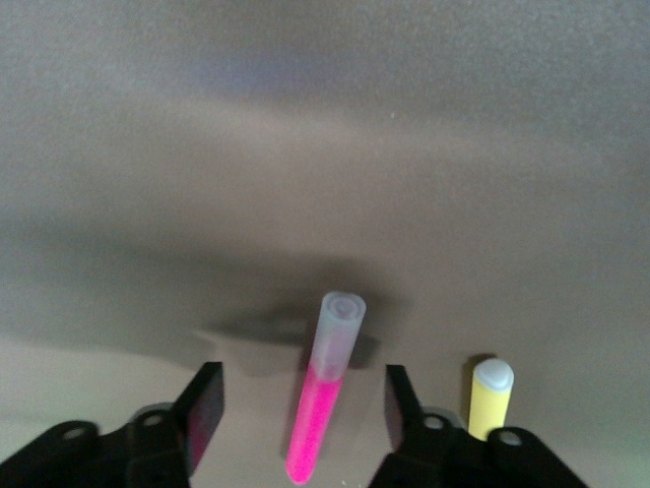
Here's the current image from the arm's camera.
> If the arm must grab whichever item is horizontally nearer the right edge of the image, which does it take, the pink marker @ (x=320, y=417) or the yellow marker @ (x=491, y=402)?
the yellow marker
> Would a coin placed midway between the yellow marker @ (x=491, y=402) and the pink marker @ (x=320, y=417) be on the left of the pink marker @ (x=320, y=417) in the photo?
no
